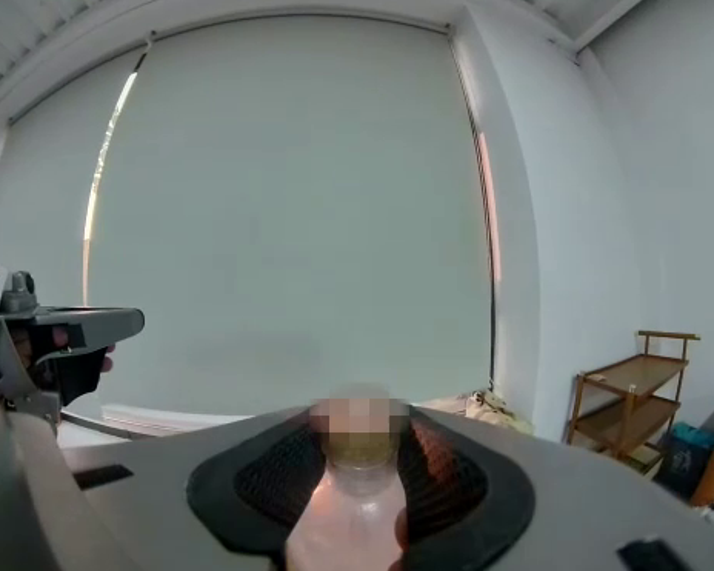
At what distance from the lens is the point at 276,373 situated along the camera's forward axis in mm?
758

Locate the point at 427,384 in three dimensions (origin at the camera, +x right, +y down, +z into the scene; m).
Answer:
(0.273, 0.384, 0.842)

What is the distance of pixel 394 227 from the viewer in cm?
84.0

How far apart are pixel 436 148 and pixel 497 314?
762mm

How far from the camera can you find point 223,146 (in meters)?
0.752

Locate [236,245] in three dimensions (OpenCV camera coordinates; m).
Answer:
(-0.419, -0.140, 0.754)

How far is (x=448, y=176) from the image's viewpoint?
0.886 meters

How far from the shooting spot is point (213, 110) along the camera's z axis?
0.746 m

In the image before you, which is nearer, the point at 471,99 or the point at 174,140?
the point at 174,140

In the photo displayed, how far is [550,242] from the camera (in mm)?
697

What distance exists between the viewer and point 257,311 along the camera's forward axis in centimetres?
75.8

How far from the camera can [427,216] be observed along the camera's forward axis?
86.2 cm

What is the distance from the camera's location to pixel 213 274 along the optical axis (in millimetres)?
738

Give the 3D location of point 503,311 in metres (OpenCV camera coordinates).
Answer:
(0.618, 0.108, 0.876)

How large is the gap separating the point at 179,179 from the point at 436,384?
1280mm

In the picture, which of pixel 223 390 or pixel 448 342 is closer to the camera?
pixel 223 390

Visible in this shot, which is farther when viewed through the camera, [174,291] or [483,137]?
[483,137]

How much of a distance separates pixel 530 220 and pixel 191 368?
1342 millimetres

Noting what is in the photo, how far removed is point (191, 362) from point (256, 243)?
0.490 m

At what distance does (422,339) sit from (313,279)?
0.460m

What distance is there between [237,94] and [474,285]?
1278mm
